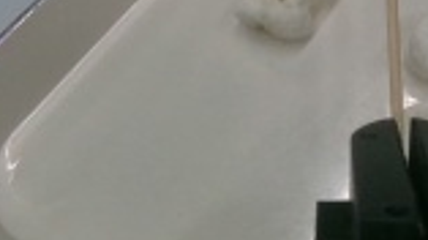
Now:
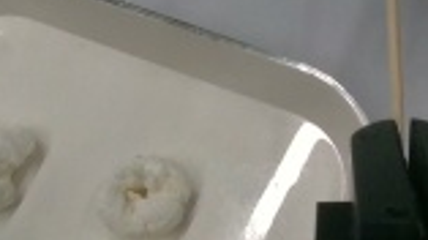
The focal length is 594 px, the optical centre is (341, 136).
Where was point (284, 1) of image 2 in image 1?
out of view
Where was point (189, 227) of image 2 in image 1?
out of view
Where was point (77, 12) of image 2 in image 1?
out of view
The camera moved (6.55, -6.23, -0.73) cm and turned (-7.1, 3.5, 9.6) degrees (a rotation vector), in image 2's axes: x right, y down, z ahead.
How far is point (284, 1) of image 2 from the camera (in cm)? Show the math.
In image 1: out of view, so can't triangulate
Depth by eye ≈ 18.5 cm
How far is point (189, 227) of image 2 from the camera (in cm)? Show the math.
In image 1: out of view, so can't triangulate
Depth by eye ≈ 15.9 cm
